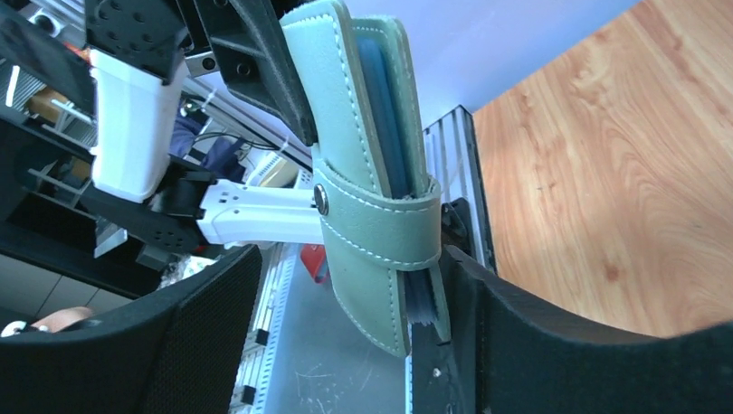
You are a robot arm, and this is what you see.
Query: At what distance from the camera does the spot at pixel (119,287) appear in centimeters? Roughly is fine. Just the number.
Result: 371
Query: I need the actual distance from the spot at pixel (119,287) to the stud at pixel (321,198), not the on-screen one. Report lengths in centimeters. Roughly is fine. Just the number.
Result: 436
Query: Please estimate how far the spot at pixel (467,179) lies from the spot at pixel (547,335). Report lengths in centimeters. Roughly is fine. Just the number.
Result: 53
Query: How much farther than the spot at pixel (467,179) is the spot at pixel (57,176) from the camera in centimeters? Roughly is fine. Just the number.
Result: 338
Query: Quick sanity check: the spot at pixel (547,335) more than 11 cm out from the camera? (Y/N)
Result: N.
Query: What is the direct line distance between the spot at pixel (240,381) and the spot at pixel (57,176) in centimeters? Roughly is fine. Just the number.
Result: 436
